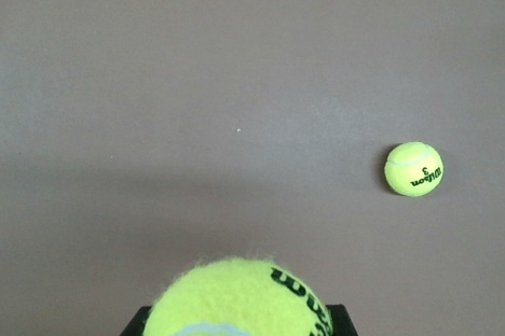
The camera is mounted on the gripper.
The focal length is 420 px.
Operator: open gripper how much for the yellow-green tennis ball near (x=414, y=163)? A rough figure will do. Reply in plain English.
Robot: I'd estimate 7 centimeters.
